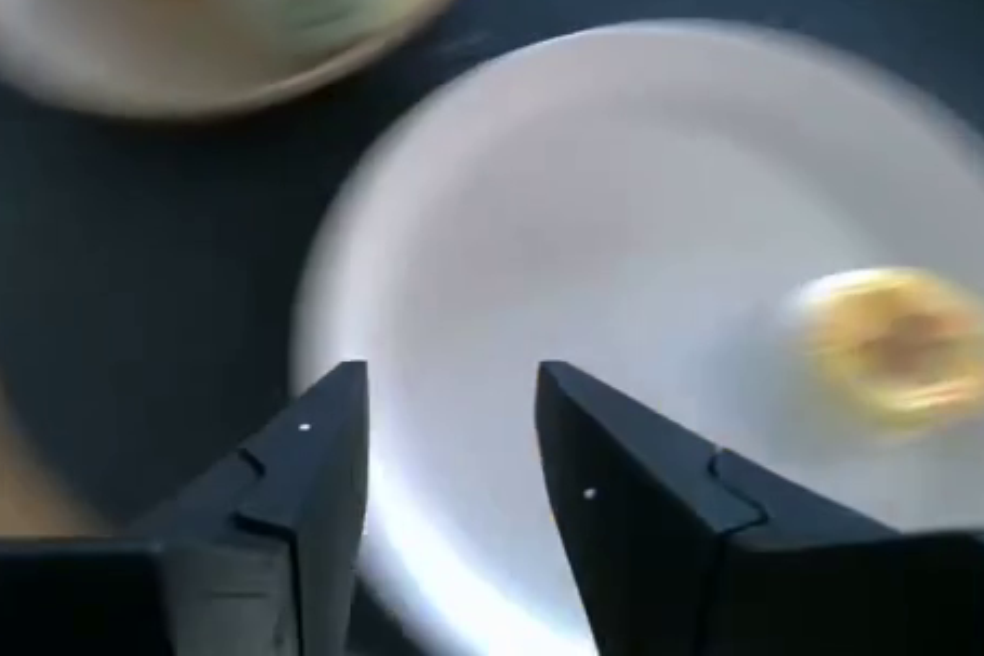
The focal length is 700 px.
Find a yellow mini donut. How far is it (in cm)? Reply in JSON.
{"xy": [896, 328], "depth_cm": 18.4}
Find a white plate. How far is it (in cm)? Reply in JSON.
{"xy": [660, 167], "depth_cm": 22.4}
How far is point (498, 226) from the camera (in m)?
0.223
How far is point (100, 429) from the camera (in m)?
0.217
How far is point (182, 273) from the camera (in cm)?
23.4
